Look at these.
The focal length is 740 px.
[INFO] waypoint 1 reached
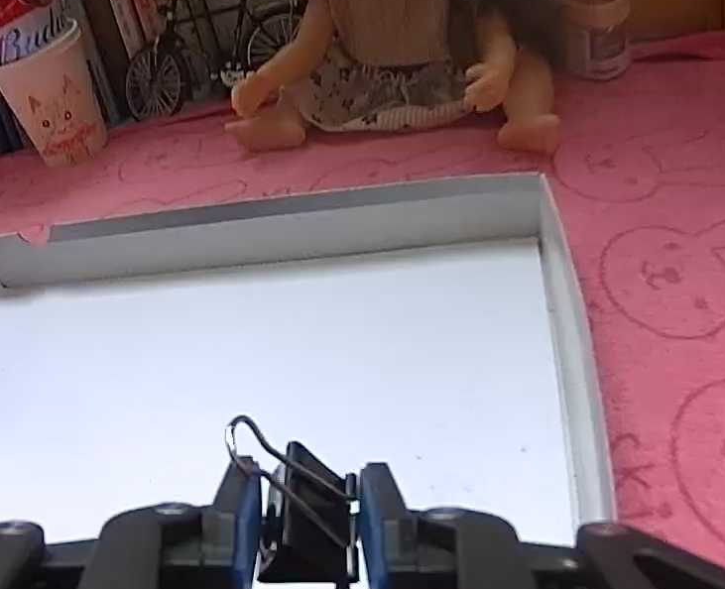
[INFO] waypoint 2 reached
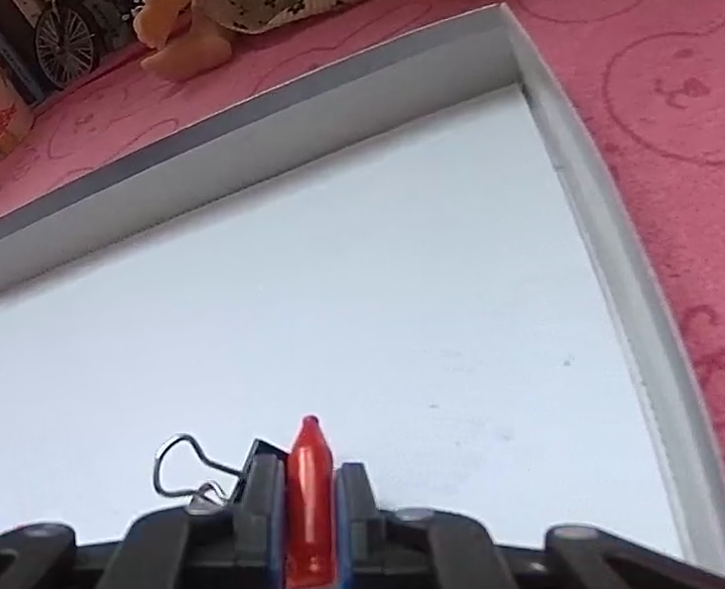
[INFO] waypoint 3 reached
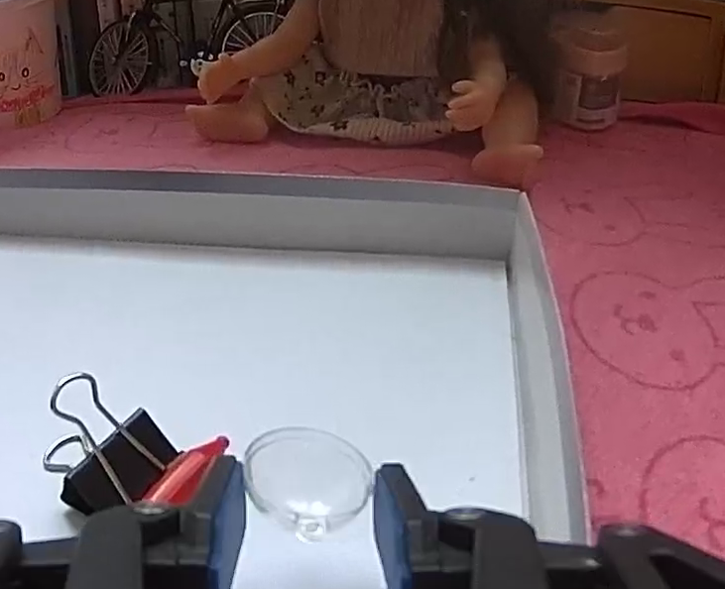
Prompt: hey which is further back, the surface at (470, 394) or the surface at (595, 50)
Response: the surface at (595, 50)

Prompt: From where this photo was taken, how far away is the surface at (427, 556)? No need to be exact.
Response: 99 mm

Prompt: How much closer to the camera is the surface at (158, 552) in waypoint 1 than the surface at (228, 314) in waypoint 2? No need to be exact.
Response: 163 mm

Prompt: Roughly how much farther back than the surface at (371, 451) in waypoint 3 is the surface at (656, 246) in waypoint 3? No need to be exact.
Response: 121 mm

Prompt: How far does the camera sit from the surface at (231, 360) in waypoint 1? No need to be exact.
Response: 310 mm

